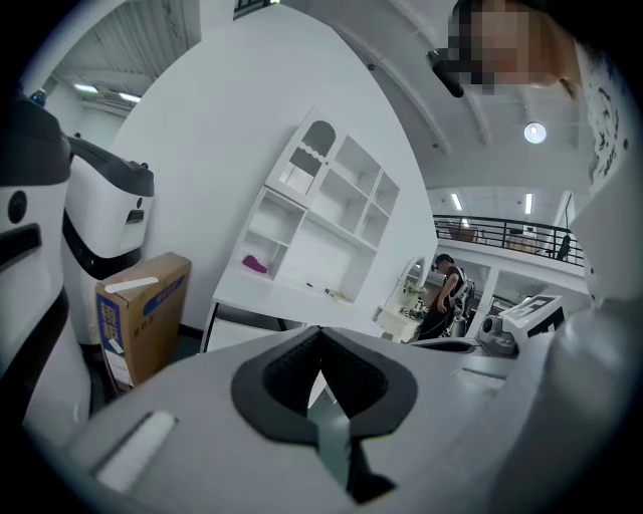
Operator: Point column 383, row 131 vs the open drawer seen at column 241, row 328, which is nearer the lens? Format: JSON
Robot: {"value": "open drawer seen at column 241, row 328"}
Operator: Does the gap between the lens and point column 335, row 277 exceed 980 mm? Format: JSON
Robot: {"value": true}
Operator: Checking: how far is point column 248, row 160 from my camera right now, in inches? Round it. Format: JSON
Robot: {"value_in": 34}
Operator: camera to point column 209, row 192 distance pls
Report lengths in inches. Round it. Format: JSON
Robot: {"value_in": 32}
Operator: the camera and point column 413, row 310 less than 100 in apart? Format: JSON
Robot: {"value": true}
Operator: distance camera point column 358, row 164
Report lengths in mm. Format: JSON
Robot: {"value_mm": 1166}
